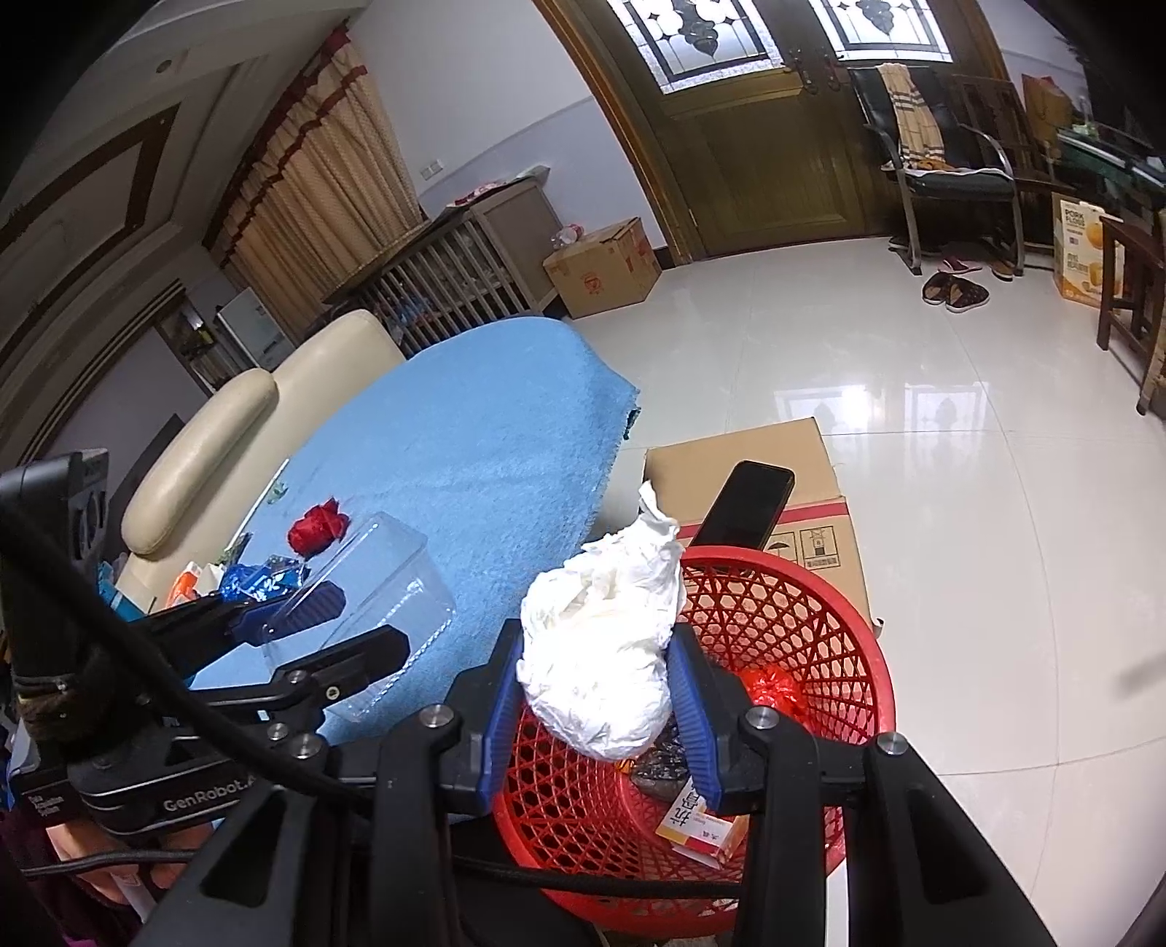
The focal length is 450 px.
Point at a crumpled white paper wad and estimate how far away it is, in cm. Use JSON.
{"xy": [602, 649], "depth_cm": 10.5}
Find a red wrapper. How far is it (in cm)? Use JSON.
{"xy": [769, 685], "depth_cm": 29.1}
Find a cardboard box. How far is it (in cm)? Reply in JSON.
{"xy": [717, 468], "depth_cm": 50.7}
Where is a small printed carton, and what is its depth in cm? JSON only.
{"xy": [700, 820], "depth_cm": 22.7}
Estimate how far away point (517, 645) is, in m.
0.109
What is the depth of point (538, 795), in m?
0.246
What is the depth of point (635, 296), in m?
2.104
